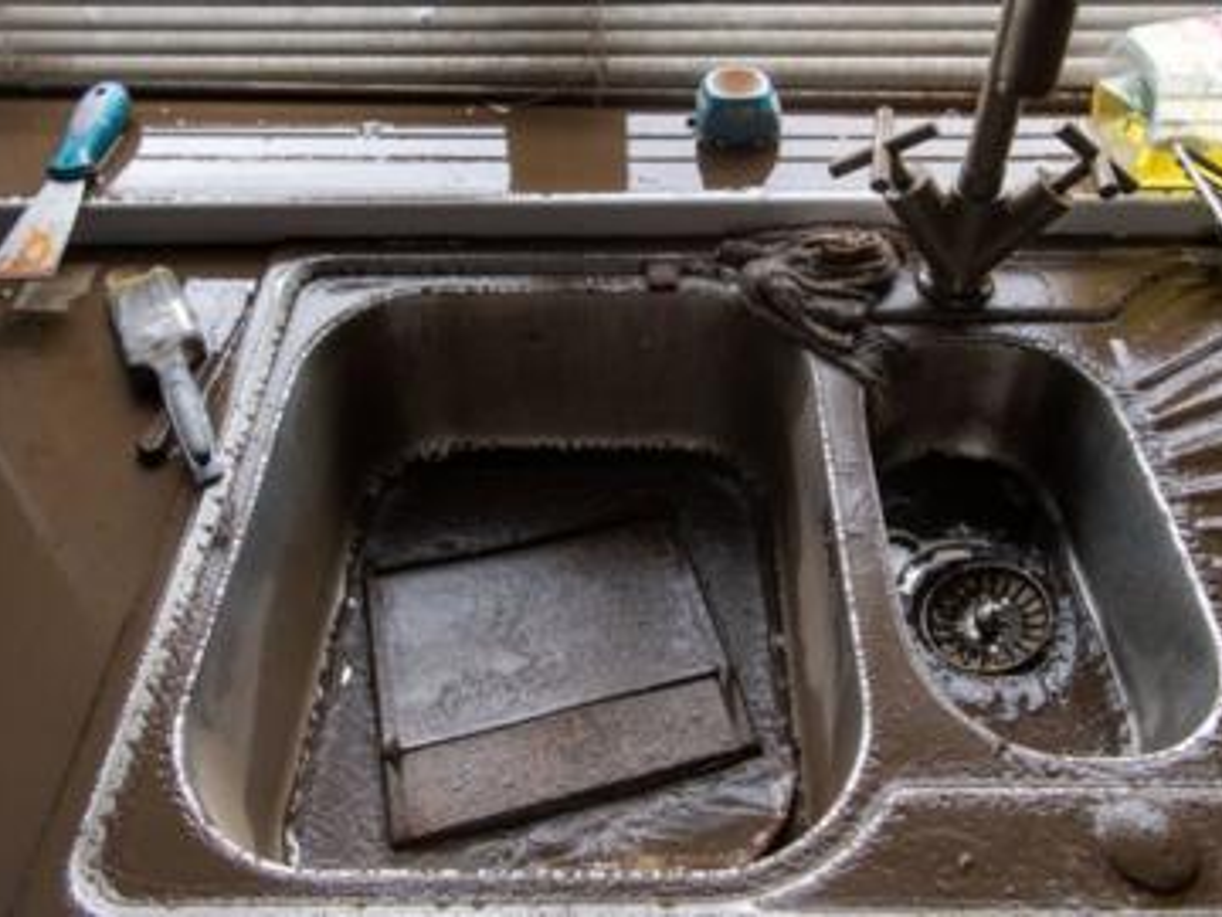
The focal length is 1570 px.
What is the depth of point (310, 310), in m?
0.887
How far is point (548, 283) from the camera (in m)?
0.911
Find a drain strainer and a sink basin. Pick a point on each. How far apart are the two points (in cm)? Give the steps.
Drain strainer: at (986, 616), depth ≈ 87.6 cm
Sink basin: at (524, 534), depth ≈ 95.2 cm
Gap across the image ≈ 26.7 cm
Depth gap = 95.2 - 87.6 = 7.6 cm
Straight-line distance = √(gap across the image² + depth gap²) = √(26.7² + 7.6²) = 27.8 cm
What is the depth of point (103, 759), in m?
0.692
